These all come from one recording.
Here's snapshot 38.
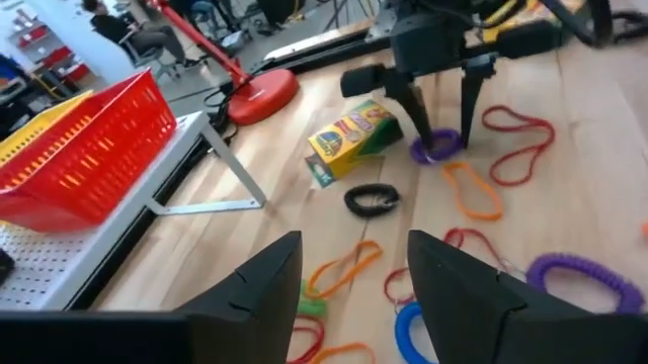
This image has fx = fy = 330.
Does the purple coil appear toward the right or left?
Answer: right
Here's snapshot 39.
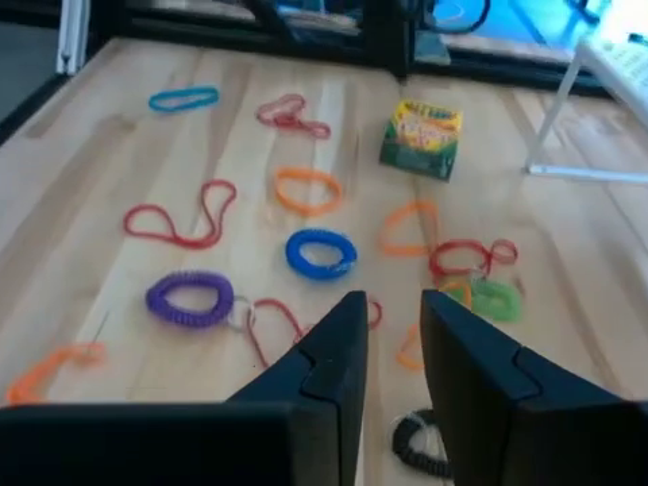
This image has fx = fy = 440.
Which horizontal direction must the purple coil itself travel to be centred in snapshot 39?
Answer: right
